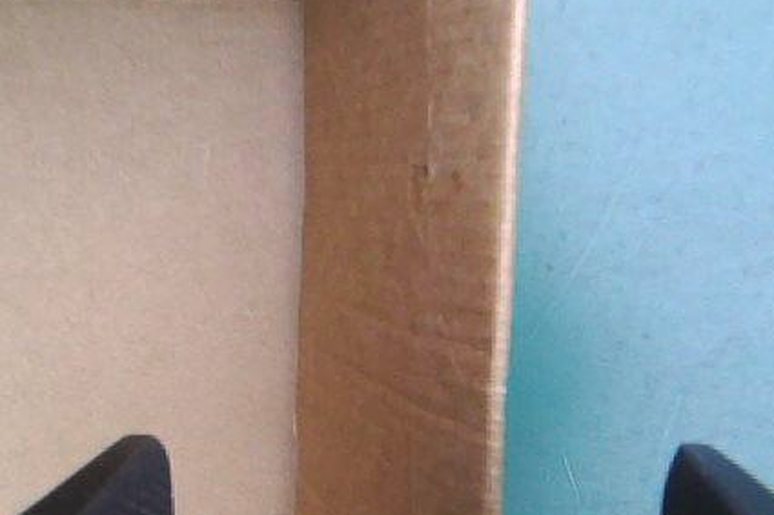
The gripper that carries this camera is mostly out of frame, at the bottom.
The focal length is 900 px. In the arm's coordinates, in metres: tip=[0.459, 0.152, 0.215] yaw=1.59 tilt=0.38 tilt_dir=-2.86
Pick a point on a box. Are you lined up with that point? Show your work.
Box: pixel (172, 186)
Spot straight below the gripper: (456, 386)
Gap right in the picture ≈ -0.079 m
Gap up in the picture ≈ 0.054 m
Picture right, in the arm's axes = (cos(yaw), sin(yaw)) = (cos(1.59), sin(1.59)) = (-0.019, 1.000)
Picture up, in the arm's axes = (-sin(yaw), cos(yaw)) = (-1.000, -0.019)
Move = gap right × picture right + gap up × picture up = -0.079 × (-0.019, 1.000) + 0.054 × (-1.000, -0.019) = (-0.052, -0.080) m
Target = tip + move = (0.459, 0.152) + (-0.052, -0.080) = (0.407, 0.072) m
Distance to move = √((-0.052)² + (-0.080)²) = 0.095 m
Lined up (within 0.02 m)? 0.095 ≥ 0.02, so no
